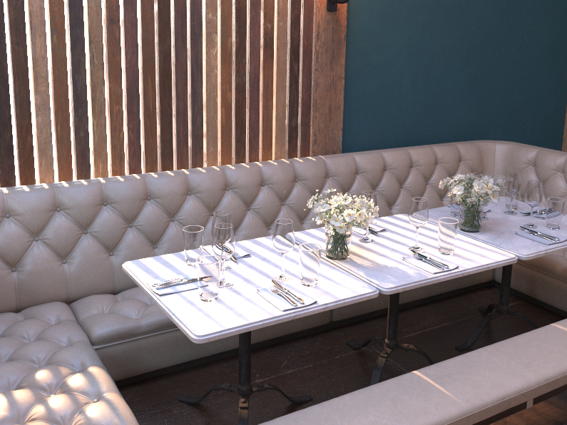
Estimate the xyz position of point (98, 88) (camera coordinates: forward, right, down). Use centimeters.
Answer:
(340, -100, -68)

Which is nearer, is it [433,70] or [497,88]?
[433,70]

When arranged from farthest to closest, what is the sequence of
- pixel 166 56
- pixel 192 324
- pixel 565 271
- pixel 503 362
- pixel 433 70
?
pixel 433 70, pixel 565 271, pixel 166 56, pixel 503 362, pixel 192 324

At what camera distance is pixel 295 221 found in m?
3.92

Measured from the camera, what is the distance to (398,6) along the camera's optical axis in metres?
4.33

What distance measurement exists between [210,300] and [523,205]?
223 centimetres

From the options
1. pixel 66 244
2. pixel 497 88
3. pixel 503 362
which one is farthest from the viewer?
pixel 497 88

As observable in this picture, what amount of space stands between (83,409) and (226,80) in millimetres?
2092

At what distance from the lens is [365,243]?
120 inches

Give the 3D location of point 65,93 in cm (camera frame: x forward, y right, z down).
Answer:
(332, -116, -63)

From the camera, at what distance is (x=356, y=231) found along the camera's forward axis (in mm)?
3210

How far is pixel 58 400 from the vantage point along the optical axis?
2.39 m

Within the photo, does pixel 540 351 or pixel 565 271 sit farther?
pixel 565 271

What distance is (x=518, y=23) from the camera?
16.4 feet

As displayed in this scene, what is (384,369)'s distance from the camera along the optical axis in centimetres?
326

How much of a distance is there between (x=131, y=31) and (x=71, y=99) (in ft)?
1.62

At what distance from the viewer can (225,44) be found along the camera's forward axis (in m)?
3.71

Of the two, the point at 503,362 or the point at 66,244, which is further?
the point at 66,244

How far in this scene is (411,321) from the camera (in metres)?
3.77

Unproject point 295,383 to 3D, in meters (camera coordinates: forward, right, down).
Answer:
(3.12, 0.06, 0.82)

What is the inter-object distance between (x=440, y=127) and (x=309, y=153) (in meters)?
1.24

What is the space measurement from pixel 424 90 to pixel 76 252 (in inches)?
108

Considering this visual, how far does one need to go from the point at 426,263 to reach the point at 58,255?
6.00 feet
